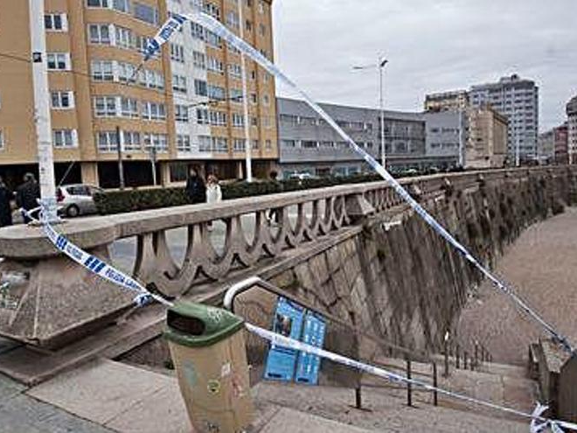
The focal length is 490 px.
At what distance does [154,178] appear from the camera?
112 ft

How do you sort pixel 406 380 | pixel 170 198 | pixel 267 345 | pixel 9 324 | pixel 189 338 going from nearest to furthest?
1. pixel 189 338
2. pixel 9 324
3. pixel 406 380
4. pixel 267 345
5. pixel 170 198

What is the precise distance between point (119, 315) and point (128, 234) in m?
0.72

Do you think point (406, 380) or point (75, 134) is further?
point (75, 134)

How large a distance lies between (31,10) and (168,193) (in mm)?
15569

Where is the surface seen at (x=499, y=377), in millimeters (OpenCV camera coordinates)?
(3824, 2925, 9166)

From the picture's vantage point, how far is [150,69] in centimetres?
3786

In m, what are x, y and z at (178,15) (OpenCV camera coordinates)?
(-1.15, -2.10, 5.04)

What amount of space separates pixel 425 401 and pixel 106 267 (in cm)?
461

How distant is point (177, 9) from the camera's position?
4127 cm

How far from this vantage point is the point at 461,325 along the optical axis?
18.3 metres

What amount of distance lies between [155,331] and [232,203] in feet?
6.22

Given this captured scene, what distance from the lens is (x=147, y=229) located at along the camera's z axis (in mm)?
4462

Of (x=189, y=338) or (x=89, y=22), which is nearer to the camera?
(x=189, y=338)

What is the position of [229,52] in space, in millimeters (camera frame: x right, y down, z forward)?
(-5924, -16352, 48619)

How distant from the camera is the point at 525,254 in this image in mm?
32427

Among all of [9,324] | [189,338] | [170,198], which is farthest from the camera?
[170,198]

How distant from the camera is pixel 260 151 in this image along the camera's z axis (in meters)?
51.7

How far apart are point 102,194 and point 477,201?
2242cm

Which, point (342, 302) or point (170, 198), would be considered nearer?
point (342, 302)

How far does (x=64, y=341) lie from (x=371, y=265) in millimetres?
8128

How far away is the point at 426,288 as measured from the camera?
15666 millimetres

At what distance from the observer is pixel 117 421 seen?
303 cm
